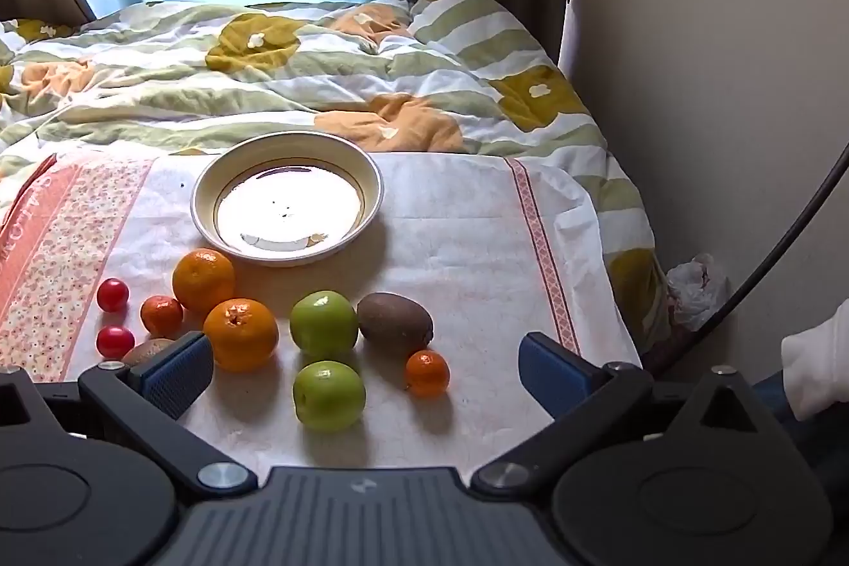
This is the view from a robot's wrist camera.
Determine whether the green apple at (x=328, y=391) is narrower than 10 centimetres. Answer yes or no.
yes
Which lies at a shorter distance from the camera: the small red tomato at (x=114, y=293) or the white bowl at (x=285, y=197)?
the small red tomato
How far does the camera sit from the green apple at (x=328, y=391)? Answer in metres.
0.324 metres
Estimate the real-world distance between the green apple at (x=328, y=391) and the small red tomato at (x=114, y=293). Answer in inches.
9.3 inches
